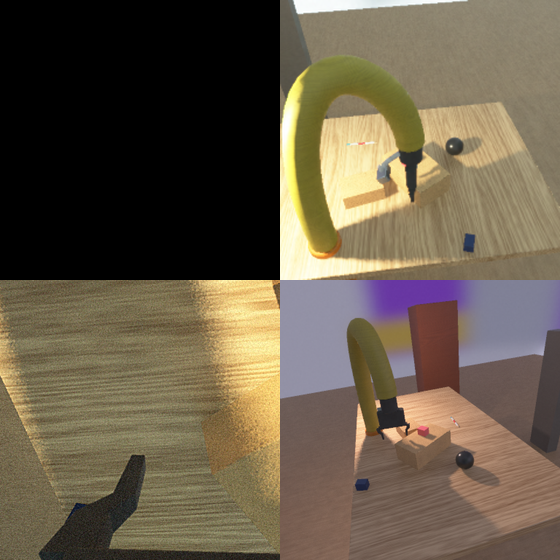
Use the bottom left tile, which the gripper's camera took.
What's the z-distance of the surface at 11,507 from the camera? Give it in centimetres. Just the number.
164.7
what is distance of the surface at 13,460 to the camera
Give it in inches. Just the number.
56.6
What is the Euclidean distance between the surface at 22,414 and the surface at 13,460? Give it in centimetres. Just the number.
140.8
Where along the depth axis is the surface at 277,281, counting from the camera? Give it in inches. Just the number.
4.8
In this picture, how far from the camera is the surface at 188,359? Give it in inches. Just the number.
6.5
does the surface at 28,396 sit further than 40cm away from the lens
no
